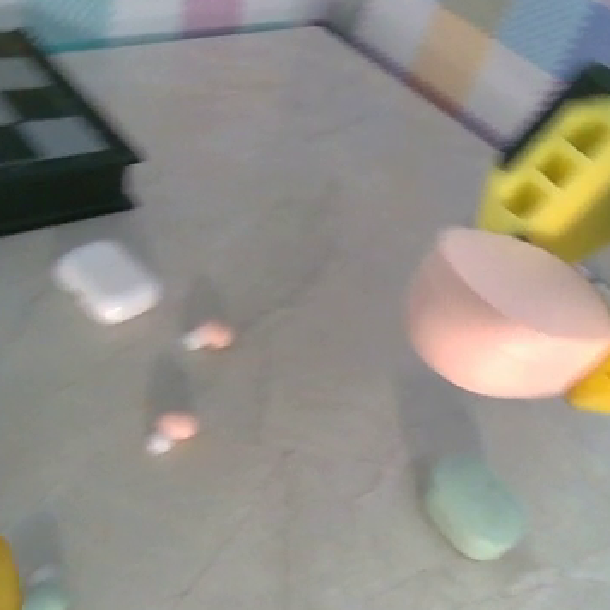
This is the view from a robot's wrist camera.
1. Determine the physical width of the white case. Give it in mm.
56 millimetres.
2. depth from camera for the white case
Give it in mm.
391 millimetres.
